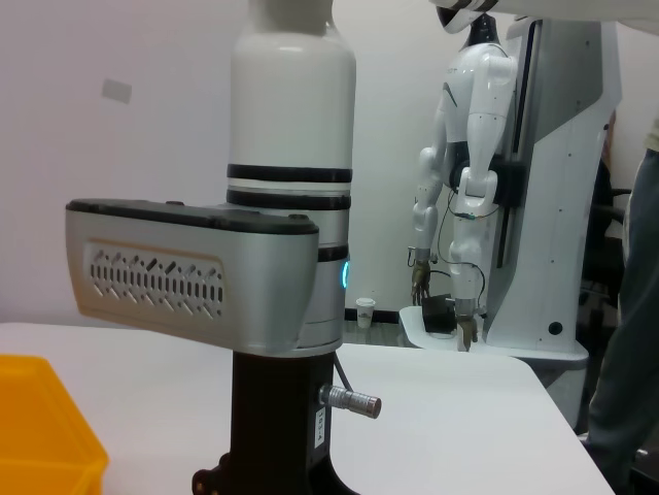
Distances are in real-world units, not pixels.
For the log: distance between point (x=394, y=178) and point (x=617, y=472)?
The distance is about 145 cm.
What is the distance between the camera and point (x=617, y=472)?
Somewhere near 151 cm.
Determine whether point (x=559, y=26) or point (x=376, y=298) is closer to the camera.
The closer one is point (x=559, y=26).
I want the one farther from the camera, point (x=445, y=340) or point (x=394, y=178).
Looks like point (x=394, y=178).
Can you tell if point (x=120, y=125) is closer to the camera than point (x=425, y=218)?
Yep.
